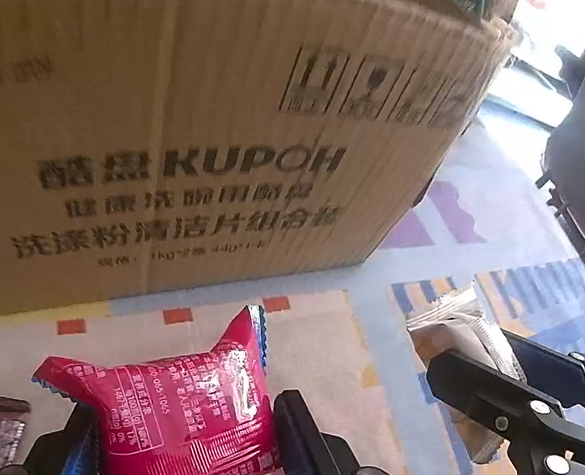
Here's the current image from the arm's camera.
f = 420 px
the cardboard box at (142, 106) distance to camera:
101 mm
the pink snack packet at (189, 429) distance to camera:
90 mm
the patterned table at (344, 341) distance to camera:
207 mm
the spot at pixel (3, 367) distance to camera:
139 mm
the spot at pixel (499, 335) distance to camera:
153 mm
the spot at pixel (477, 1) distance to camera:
285 mm
